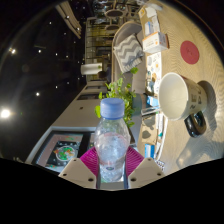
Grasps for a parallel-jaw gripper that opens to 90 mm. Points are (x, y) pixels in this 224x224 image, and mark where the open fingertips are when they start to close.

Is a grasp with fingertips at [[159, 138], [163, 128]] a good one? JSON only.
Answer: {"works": true}

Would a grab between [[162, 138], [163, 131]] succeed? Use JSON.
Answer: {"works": false, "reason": "slips"}

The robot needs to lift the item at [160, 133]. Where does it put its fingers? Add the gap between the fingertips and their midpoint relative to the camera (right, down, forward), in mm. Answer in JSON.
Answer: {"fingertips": [[159, 138], [162, 129]], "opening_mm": 47, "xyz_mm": [217, 100, 336]}

